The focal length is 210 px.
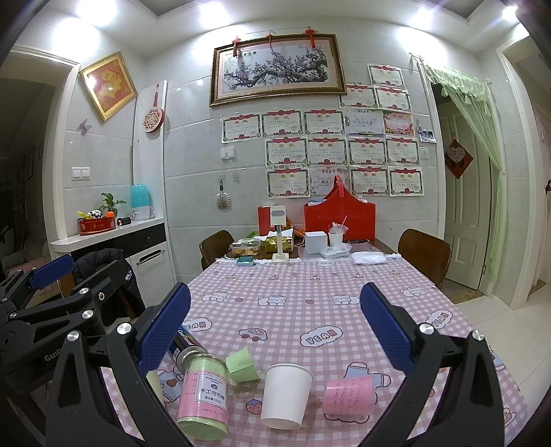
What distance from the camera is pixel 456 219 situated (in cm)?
165.6

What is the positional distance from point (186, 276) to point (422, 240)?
1660 mm

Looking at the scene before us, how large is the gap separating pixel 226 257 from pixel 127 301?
64.6 centimetres

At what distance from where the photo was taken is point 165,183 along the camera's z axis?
4.917 feet

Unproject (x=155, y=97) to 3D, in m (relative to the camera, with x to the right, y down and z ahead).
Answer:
(-1.010, -1.074, 1.347)

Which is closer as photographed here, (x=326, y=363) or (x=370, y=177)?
(x=326, y=363)

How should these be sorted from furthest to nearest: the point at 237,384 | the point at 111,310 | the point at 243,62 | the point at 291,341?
the point at 243,62
the point at 111,310
the point at 291,341
the point at 237,384

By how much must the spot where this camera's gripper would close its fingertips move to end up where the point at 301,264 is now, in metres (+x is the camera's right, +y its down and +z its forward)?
(0.106, 0.127, 0.716)

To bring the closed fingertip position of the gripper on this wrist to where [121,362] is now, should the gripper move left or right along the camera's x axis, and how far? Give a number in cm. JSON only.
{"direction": "left", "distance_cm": 5.2}

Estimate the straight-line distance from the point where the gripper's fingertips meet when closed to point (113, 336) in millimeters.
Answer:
98

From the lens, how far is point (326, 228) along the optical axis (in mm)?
1171

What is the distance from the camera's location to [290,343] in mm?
389

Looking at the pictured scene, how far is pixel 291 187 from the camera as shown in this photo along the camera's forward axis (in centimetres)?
136.5

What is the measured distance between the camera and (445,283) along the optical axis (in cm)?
166.8

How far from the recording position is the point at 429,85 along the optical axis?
41.11 inches

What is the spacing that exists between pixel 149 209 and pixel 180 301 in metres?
1.709

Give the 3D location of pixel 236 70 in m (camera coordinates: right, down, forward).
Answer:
(-0.290, -1.143, 1.256)

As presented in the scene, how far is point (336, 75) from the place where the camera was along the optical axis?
116.2cm

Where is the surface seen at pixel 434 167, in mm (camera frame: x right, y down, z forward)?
(1141, -406, 1177)

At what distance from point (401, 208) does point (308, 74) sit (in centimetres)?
112.7

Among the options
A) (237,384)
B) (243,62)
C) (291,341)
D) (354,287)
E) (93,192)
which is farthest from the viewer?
(243,62)

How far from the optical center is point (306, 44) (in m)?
1.142

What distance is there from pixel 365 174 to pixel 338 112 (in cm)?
45.1

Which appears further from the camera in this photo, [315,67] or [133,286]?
[315,67]

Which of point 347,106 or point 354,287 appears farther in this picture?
point 347,106

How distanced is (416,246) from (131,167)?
2.084 meters

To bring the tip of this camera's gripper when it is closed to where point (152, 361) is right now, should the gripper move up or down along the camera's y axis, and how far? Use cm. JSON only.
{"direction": "down", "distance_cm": 2.0}
